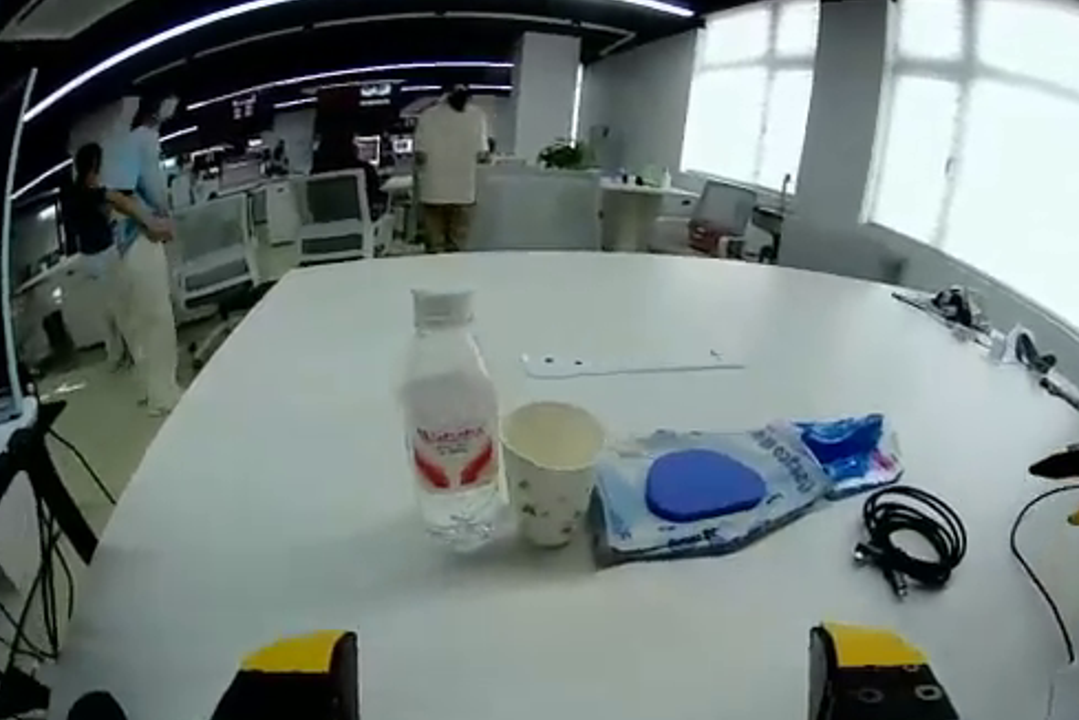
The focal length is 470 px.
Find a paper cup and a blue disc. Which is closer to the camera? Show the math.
Paper cup: at (552, 440), depth ≈ 32.1 cm
Blue disc: at (693, 484), depth ≈ 36.4 cm
Depths: 32.1 < 36.4
Answer: paper cup
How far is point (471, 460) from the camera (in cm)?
25.7
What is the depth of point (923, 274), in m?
1.987
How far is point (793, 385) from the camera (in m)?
0.569
